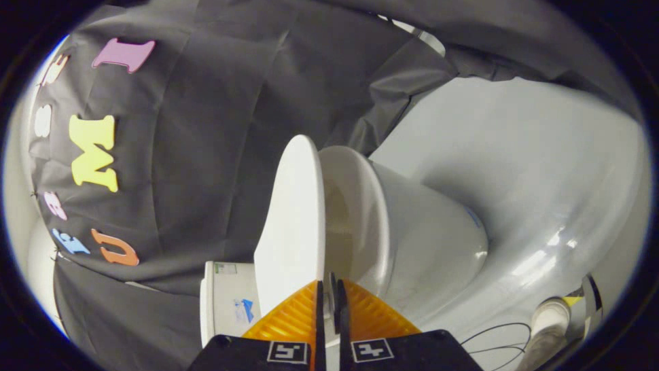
- the surface at (x=234, y=234) depth estimate: 106.6 centimetres
- Distance (the surface at (x=276, y=43), the surface at (x=244, y=102)): 30.0 centimetres
- Euclidean distance the surface at (x=446, y=145) to the surface at (x=234, y=234): 107.7 centimetres
- straight-line distance the surface at (x=420, y=104) to the surface at (x=264, y=55): 64.4 centimetres
- the surface at (x=473, y=127) vs the surface at (x=244, y=102) farther: the surface at (x=244, y=102)
- the surface at (x=446, y=145) distance to camera: 58.7 centimetres
- camera-to-surface at (x=264, y=55) distance: 67.7 centimetres
